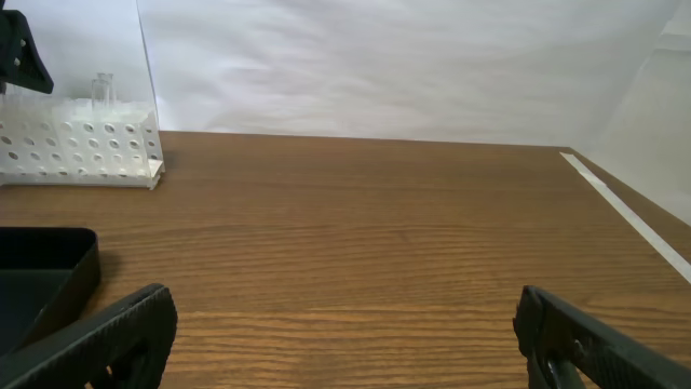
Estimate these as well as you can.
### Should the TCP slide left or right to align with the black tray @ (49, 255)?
left

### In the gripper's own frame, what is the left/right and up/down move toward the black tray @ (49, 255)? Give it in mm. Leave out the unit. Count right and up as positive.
[-266, -119]

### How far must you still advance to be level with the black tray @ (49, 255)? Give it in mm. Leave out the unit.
172

